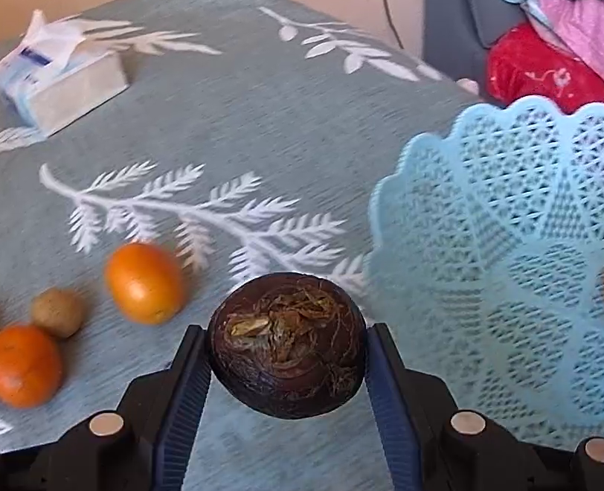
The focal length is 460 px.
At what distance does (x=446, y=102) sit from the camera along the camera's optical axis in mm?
316

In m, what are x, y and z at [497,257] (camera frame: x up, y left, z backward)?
(-0.007, -0.102, -0.225)

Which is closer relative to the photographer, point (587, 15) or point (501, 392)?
point (501, 392)

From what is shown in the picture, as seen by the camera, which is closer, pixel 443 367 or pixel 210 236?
pixel 443 367

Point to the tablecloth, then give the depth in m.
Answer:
(217, 130), 0.324 m

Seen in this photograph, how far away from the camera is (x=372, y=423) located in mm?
180

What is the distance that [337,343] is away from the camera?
110 millimetres

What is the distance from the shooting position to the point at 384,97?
324 mm

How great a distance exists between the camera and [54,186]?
0.293 meters

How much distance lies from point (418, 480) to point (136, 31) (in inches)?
20.85

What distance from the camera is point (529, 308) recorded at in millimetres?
202

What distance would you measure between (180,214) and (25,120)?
232 mm

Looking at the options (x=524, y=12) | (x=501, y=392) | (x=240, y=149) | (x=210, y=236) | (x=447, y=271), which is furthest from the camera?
(x=524, y=12)

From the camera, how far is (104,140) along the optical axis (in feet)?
1.062

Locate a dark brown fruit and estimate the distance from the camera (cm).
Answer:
(287, 345), 10.7 cm

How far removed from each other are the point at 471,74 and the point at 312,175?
4.580 ft

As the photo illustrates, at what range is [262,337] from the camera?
10.8 centimetres

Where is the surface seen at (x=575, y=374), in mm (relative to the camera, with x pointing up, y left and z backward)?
(-60, -125, -177)

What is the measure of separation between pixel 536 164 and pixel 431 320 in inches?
4.51
